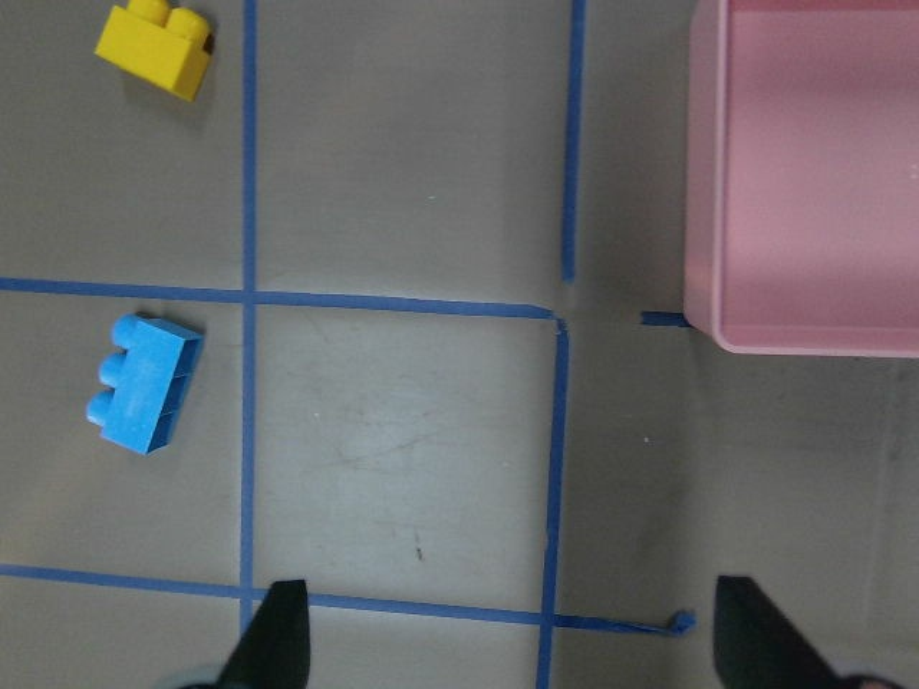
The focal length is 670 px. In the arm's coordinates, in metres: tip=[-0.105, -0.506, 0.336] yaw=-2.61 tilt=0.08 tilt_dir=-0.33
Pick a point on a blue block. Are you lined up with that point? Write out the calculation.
Blue block: at (148, 376)
Where the gripper would land: (507, 398)
Gap right in the picture ≈ -0.263 m
Gap up in the picture ≈ 0.025 m
Picture right, in the arm's axes = (cos(yaw), sin(yaw)) = (cos(-2.61), sin(-2.61)) = (-0.862, -0.507)
Picture up, in the arm's axes = (-sin(yaw), cos(yaw)) = (0.507, -0.862)
Move = gap right · picture right + gap up · picture up = -0.263 · (-0.862, -0.507) + 0.025 · (0.507, -0.862) = (0.239, 0.112) m
Goal = tip + move = (-0.105, -0.506) + (0.239, 0.112) = (0.134, -0.394) m
Distance to move = √(0.239² + 0.112²) = 0.264 m
Lined up (within 0.02 m)? 0.264 ≥ 0.02, so no
